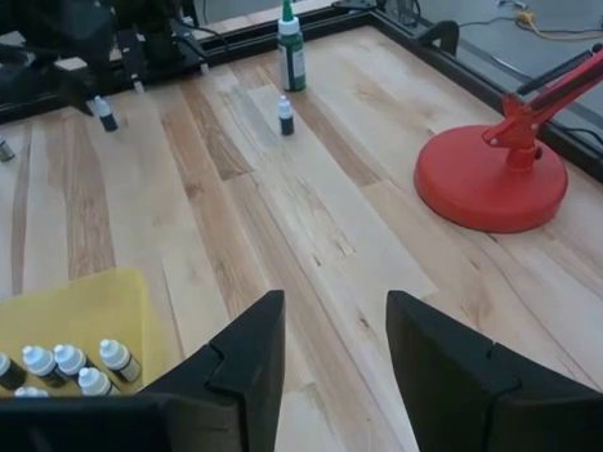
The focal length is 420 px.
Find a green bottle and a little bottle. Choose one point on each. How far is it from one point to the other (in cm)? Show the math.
Green bottle: at (290, 37), depth ≈ 56.5 cm
Little bottle: at (116, 356), depth ≈ 30.9 cm
Offset in the image plane ≈ 37.7 cm
Depth offset = 56.5 - 30.9 = 25.6 cm
Distance = √(offset in the image plane² + depth offset²) = √(37.7² + 25.6²) = 45.6 cm
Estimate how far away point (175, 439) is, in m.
0.037
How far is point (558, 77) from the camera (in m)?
0.366
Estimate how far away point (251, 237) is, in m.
0.424
